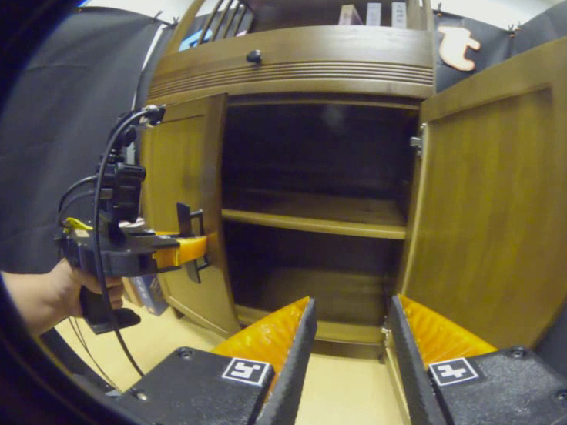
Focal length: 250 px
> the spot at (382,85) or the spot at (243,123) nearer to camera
The spot at (382,85)
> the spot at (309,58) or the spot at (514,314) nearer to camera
The spot at (514,314)
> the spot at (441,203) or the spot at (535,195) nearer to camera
The spot at (535,195)
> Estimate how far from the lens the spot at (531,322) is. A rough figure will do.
69 mm
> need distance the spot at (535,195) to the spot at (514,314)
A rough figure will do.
85 mm
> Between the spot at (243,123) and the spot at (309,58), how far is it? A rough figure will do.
414 mm
